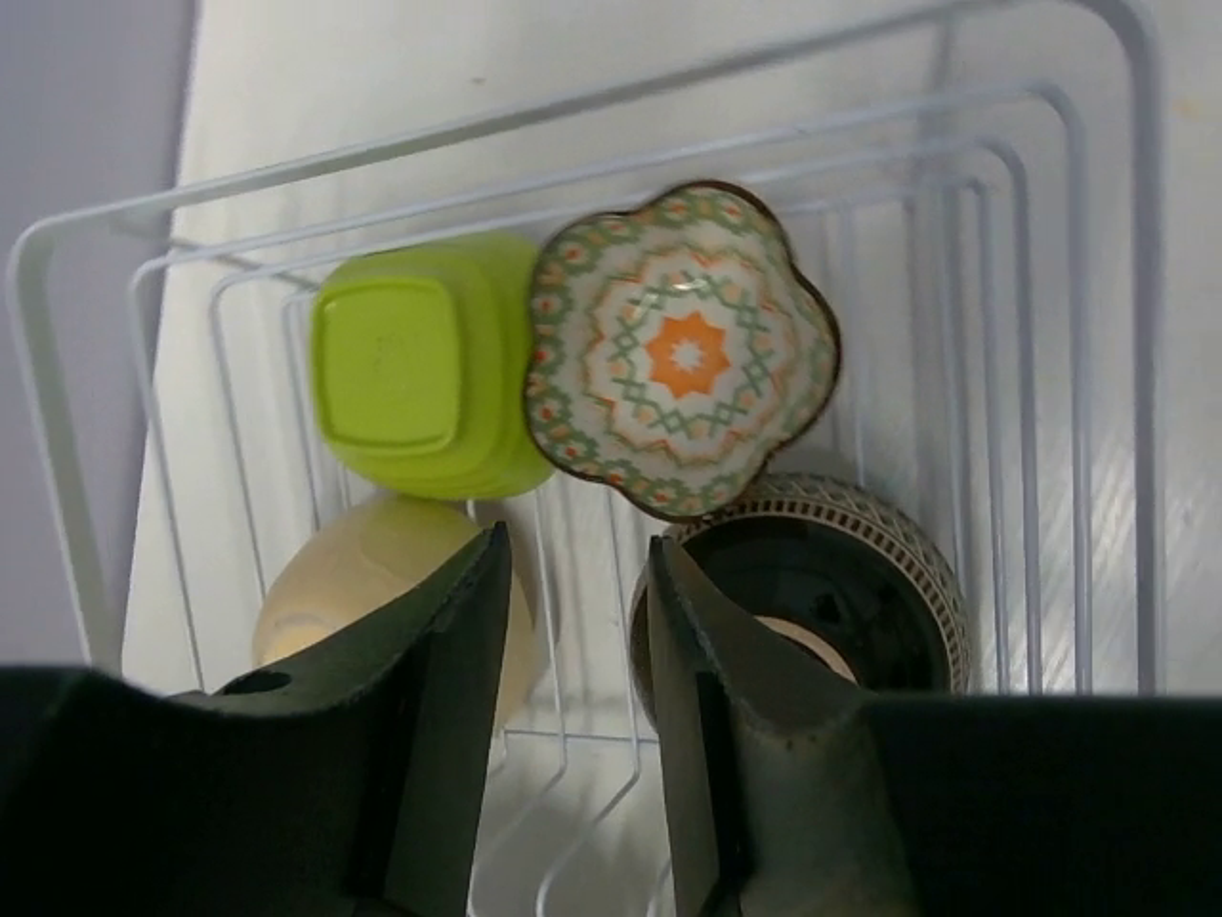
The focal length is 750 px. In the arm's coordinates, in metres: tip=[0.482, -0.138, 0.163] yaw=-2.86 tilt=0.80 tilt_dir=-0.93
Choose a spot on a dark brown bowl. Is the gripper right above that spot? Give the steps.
Dark brown bowl: pixel (821, 593)
Spot straight below the gripper: (683, 487)
Gap right in the image ≈ 0.042 m
Gap up in the image ≈ -0.026 m
Image right, in the arm's axes = (cos(yaw), sin(yaw)) = (cos(-2.86), sin(-2.86)) = (-0.961, -0.278)
Image up, in the arm's axes = (-sin(yaw), cos(yaw)) = (0.278, -0.961)
Move = gap right × image right + gap up × image up = 0.042 × (-0.961, -0.278) + (-0.026) × (0.278, -0.961) = (-0.048, 0.013) m
Goal = tip + move = (0.482, -0.138) + (-0.048, 0.013) = (0.434, -0.125) m
Distance to move = √((-0.048)² + 0.013²) = 0.050 m
Lined up (within 0.02 m)? 0.050 ≥ 0.02, so no
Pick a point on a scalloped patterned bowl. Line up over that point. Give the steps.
Scalloped patterned bowl: pixel (680, 350)
Spot straight below the gripper: (683, 487)
Gap right in the image ≈ -0.002 m
Gap up in the image ≈ 0.041 m
Image right, in the arm's axes = (cos(yaw), sin(yaw)) = (cos(-2.86), sin(-2.86)) = (-0.961, -0.278)
Image up, in the arm's axes = (-sin(yaw), cos(yaw)) = (0.278, -0.961)
Move = gap right × image right + gap up × image up = -0.002 × (-0.961, -0.278) + 0.041 × (0.278, -0.961) = (0.013, -0.039) m
Goal = tip + move = (0.482, -0.138) + (0.013, -0.039) = (0.495, -0.177) m
Distance to move = √(0.013² + (-0.039)²) = 0.041 m
Already lined up (within 0.02 m)? 0.041 ≥ 0.02, so no
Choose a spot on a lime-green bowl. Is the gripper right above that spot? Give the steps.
Lime-green bowl: pixel (417, 363)
Spot straight below the gripper: (683, 487)
Gap right in the image ≈ -0.089 m
Gap up in the image ≈ 0.036 m
Image right, in the arm's axes = (cos(yaw), sin(yaw)) = (cos(-2.86), sin(-2.86)) = (-0.961, -0.278)
Image up, in the arm's axes = (-sin(yaw), cos(yaw)) = (0.278, -0.961)
Move = gap right × image right + gap up × image up = -0.089 × (-0.961, -0.278) + 0.036 × (0.278, -0.961) = (0.096, -0.010) m
Goal = tip + move = (0.482, -0.138) + (0.096, -0.010) = (0.578, -0.148) m
Distance to move = √(0.096² + (-0.010)²) = 0.097 m
Lined up (within 0.02 m)? 0.097 ≥ 0.02, so no
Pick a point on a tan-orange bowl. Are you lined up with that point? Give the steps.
Tan-orange bowl: pixel (365, 583)
Spot straight below the gripper: (683, 487)
Gap right in the image ≈ -0.110 m
Gap up in the image ≈ -0.040 m
Image right, in the arm's axes = (cos(yaw), sin(yaw)) = (cos(-2.86), sin(-2.86)) = (-0.961, -0.278)
Image up, in the arm's axes = (-sin(yaw), cos(yaw)) = (0.278, -0.961)
Move = gap right × image right + gap up × image up = -0.110 × (-0.961, -0.278) + (-0.040) × (0.278, -0.961) = (0.095, 0.069) m
Goal = tip + move = (0.482, -0.138) + (0.095, 0.069) = (0.577, -0.069) m
Distance to move = √(0.095² + 0.069²) = 0.117 m
Lined up (within 0.02 m)? 0.117 ≥ 0.02, so no
